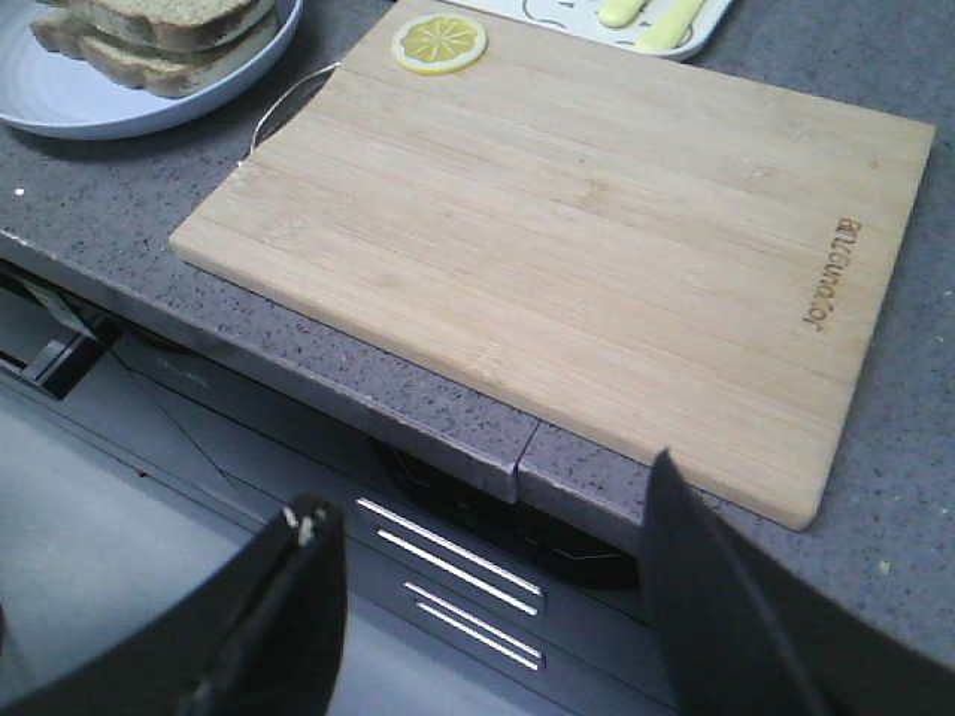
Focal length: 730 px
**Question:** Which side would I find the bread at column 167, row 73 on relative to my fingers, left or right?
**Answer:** left

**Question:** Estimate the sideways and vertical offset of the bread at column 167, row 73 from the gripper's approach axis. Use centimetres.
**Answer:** 19.0 centimeters to the left, then 6.5 centimeters up

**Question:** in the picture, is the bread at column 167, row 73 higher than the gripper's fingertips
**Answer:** yes

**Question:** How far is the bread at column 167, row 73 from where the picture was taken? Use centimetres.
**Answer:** 44.7 centimeters

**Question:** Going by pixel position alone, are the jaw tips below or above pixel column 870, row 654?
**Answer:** above

